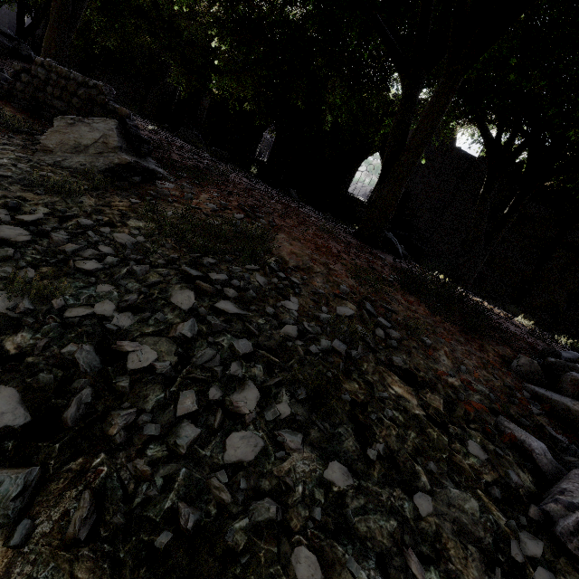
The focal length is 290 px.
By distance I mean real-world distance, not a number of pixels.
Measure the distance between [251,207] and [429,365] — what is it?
335cm

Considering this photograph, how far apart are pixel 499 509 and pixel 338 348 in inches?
52.7

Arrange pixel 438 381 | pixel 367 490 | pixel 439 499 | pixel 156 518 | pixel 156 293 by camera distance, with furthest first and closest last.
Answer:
pixel 438 381 > pixel 156 293 > pixel 439 499 > pixel 367 490 > pixel 156 518

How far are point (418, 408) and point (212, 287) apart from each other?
6.13 ft

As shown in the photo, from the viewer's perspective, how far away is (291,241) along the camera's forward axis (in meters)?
4.02

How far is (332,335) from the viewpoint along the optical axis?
2561 millimetres

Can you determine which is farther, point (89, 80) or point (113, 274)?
point (89, 80)

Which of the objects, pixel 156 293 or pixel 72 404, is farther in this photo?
pixel 156 293

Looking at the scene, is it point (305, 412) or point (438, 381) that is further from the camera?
point (438, 381)

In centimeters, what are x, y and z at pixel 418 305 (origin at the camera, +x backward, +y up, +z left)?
(-371, -20, -165)

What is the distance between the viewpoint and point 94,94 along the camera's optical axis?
181 inches

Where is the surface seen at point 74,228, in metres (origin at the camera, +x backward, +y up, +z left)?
(-2.57, 0.54, 1.91)

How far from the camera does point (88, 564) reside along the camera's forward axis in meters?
0.97

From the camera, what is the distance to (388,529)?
4.57 feet

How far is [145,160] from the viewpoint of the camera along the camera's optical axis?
4445mm

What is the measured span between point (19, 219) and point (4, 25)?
148 ft

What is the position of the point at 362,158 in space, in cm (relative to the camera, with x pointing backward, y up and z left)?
(-1736, 784, -437)

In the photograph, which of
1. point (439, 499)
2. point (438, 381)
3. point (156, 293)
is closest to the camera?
point (439, 499)

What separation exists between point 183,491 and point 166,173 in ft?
14.7

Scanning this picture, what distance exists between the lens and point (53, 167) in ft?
11.4

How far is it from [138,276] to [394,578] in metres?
2.38

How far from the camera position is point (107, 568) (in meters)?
0.98

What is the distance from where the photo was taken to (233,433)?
4.87 feet
